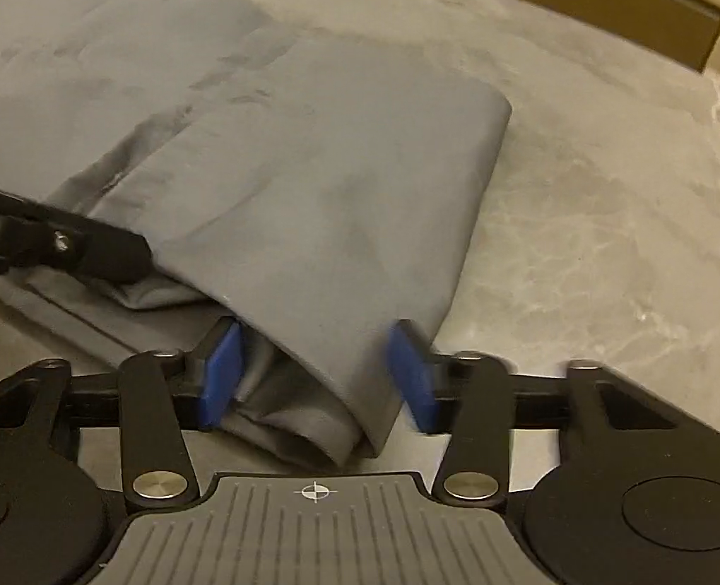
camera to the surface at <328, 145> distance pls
19.6 cm.

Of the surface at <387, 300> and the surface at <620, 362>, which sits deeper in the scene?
The surface at <620, 362>.

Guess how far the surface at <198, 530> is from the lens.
5.7 cm.

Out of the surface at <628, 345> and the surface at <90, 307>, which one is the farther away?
The surface at <628, 345>.

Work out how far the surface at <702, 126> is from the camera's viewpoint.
38.3 cm.

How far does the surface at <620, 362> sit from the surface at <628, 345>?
1.2 cm.

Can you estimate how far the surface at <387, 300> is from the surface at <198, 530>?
10.9 cm.

